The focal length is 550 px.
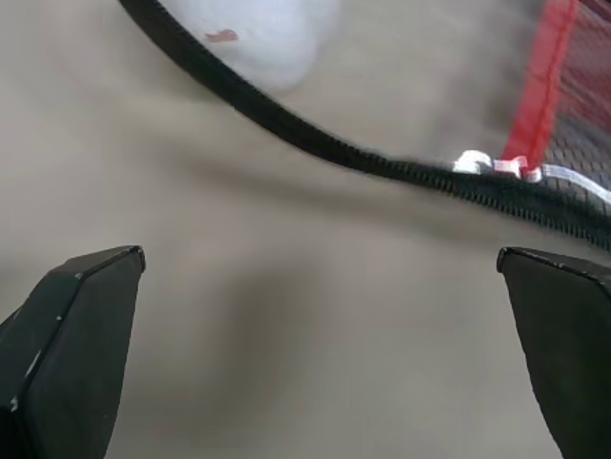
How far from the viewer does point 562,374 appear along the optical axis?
0.279 feet

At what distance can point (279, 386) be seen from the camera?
0.121 m

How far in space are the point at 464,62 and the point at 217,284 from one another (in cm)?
12.6

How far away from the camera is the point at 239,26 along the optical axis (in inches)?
6.51

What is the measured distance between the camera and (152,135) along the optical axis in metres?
0.148

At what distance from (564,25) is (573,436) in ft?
0.615

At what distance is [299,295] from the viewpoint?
0.445 feet

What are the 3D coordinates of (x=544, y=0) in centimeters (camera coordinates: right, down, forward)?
(9.8, -9.4, 22.5)

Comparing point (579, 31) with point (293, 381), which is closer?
point (293, 381)

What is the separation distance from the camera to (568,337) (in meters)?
0.083

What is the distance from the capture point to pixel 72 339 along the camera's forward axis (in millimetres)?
69

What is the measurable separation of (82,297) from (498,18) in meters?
0.200

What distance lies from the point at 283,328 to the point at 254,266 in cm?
1.8

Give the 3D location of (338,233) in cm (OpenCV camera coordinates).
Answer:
(0.9, 0.1, 14.5)

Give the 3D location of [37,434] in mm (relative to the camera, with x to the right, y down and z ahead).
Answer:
(-30, 23, 60)

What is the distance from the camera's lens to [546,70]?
0.659ft

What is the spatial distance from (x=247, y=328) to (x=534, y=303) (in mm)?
64

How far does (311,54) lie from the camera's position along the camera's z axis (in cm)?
17.3

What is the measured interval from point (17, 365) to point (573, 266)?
0.256ft

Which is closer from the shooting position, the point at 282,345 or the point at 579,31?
the point at 282,345
